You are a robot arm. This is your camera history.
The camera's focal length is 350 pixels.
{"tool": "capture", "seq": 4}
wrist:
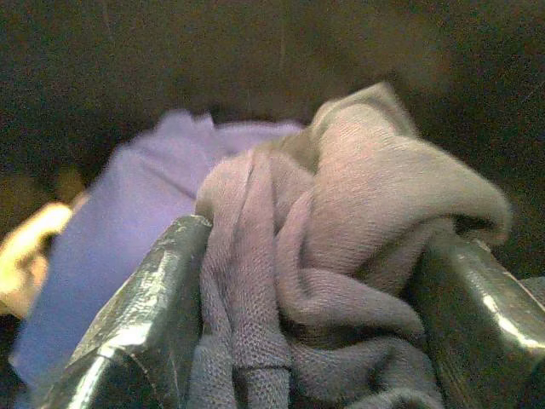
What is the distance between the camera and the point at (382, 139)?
9.4 cm.

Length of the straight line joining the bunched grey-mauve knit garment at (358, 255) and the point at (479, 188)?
3.6 cm.

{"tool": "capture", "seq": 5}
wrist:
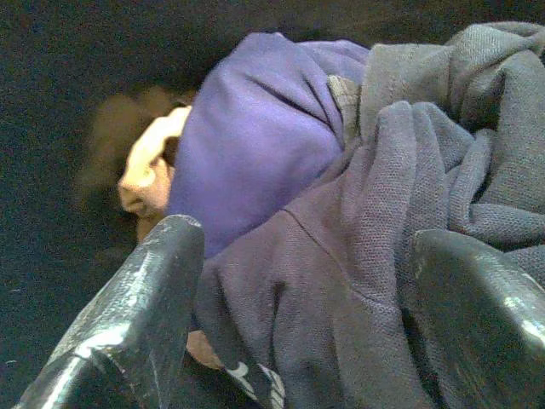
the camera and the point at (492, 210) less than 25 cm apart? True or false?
True.

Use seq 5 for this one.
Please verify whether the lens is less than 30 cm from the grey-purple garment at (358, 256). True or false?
True.

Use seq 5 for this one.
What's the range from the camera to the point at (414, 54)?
17.0 cm.

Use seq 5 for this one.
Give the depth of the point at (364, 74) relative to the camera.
18.2 cm.

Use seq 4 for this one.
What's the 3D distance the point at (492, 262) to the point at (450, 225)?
1.4 cm.

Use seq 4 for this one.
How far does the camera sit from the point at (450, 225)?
8.4 cm.

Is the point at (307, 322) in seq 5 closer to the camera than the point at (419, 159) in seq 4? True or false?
False.

